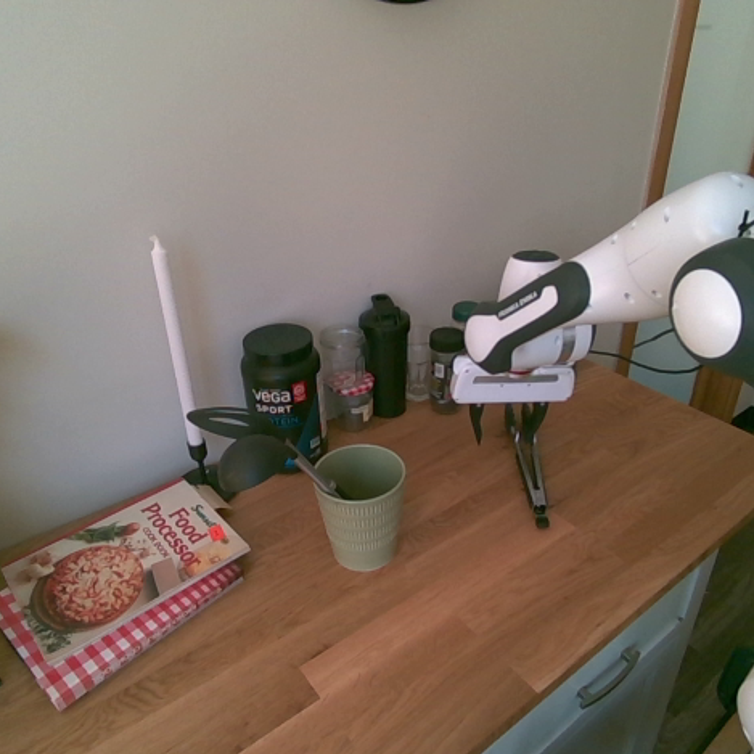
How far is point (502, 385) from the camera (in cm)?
101.8
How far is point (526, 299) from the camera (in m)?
0.741
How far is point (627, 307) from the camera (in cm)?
65.4
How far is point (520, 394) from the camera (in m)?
1.031
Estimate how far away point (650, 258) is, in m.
0.592
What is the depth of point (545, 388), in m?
1.027
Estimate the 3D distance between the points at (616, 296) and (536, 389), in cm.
38.8
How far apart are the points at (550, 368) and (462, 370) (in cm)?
13.8
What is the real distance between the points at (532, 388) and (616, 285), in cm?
39.3
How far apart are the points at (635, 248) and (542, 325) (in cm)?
14.6
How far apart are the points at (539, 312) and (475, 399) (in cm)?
32.6
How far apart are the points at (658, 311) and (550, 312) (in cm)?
11.3
